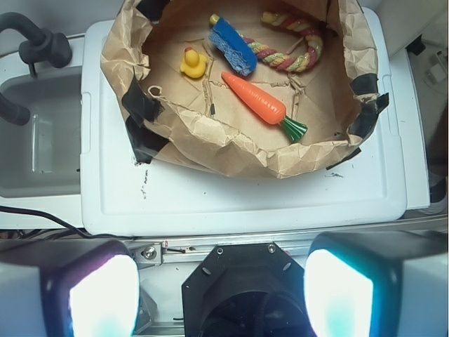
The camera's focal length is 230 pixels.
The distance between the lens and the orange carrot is 10.9 inches.
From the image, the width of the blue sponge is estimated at 1.2 inches.
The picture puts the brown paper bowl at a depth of 7.0 inches.
